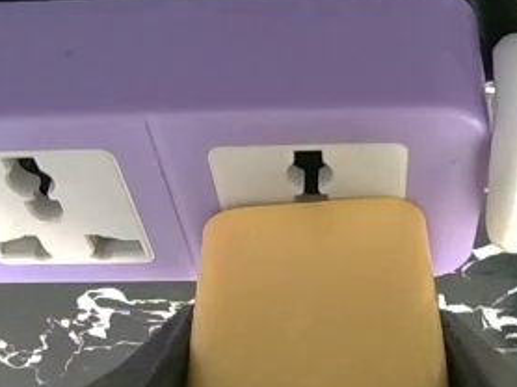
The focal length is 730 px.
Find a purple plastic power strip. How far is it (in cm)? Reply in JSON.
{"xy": [149, 80], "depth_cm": 12.1}
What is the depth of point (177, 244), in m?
0.143
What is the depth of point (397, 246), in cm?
12.5
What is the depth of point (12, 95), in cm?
12.1
